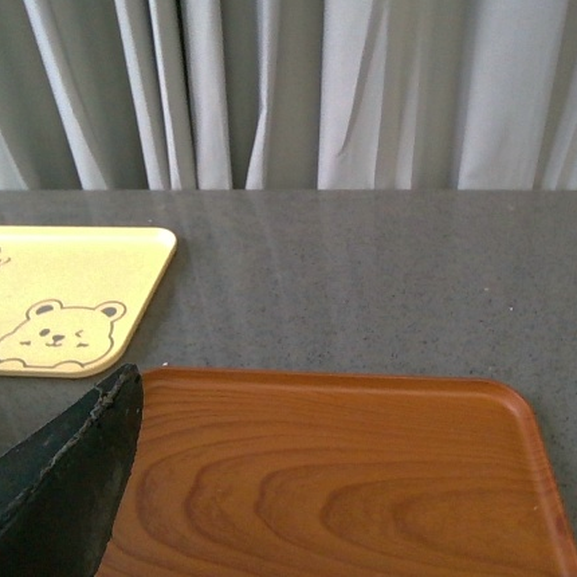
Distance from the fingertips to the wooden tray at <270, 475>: 280 mm.
